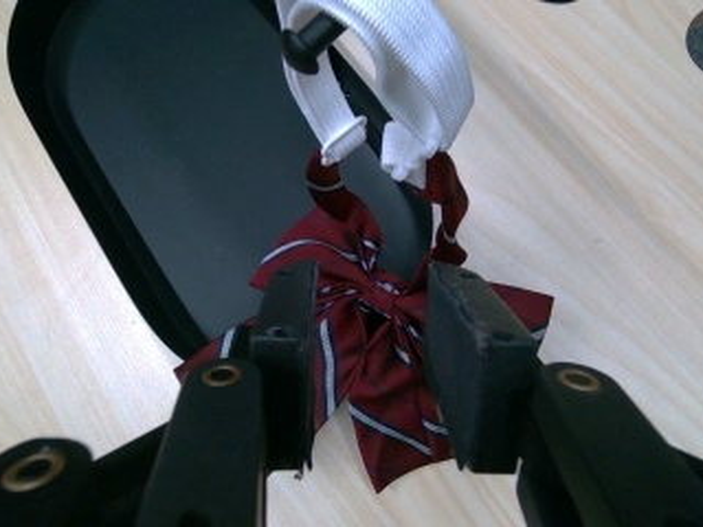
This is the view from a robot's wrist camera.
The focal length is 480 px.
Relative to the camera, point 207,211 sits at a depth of 261 millimetres.
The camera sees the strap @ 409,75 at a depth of 80 millimetres.
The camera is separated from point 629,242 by 244 millimetres.
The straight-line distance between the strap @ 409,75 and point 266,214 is 187 millimetres.
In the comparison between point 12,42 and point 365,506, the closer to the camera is point 365,506.
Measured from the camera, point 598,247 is 244 millimetres away.
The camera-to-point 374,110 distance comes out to 263 millimetres.
